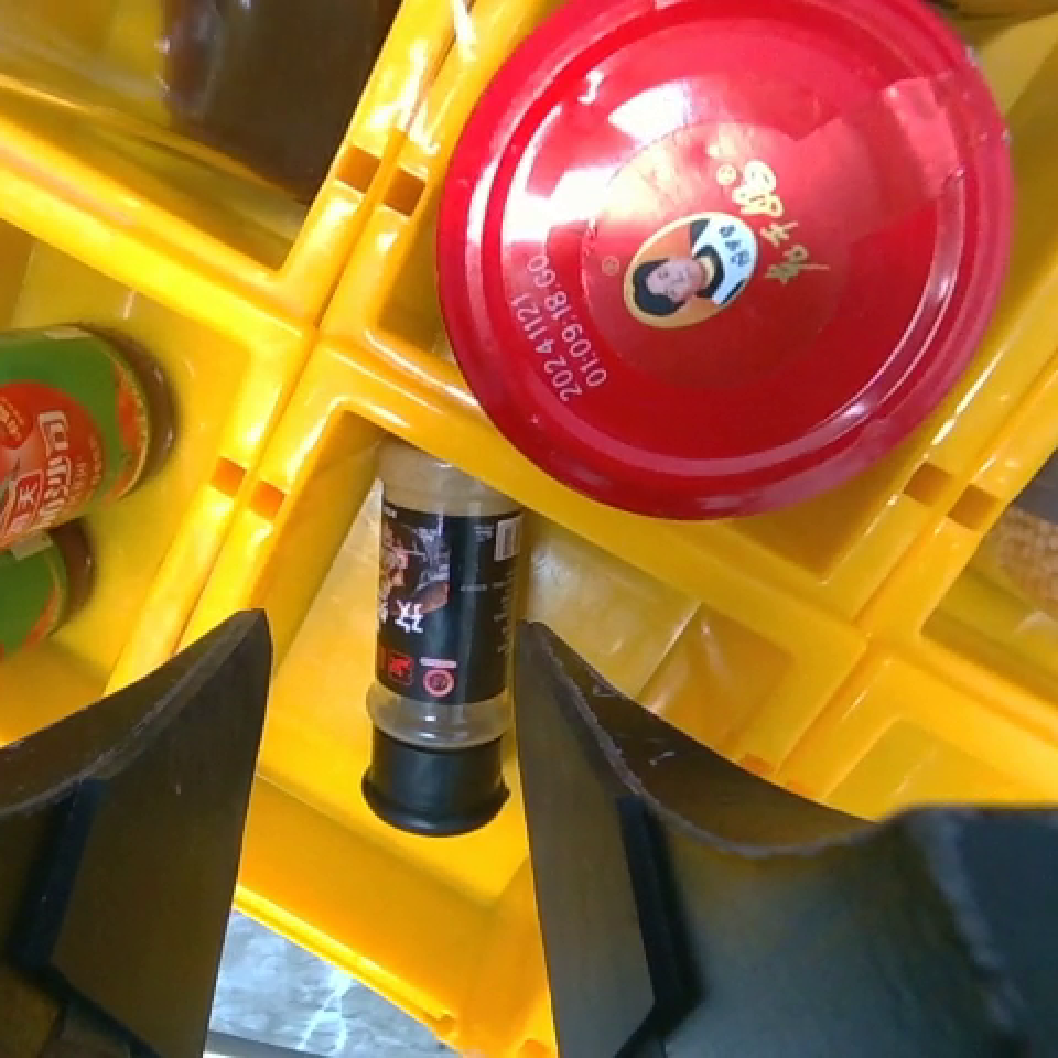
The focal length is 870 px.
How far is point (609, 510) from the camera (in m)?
0.163
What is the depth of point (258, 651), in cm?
14.1
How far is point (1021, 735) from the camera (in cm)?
15.9
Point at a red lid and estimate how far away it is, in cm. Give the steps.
Pixel: (724, 232)
Endpoints: (439, 258), (1006, 258)
Span in the image = 1006 − 439 = 567 px
Actual span ≈ 6.5 cm
Depth = focal length × actual span / span in the image = 870 × 6.5 / 567 = 10.0 cm
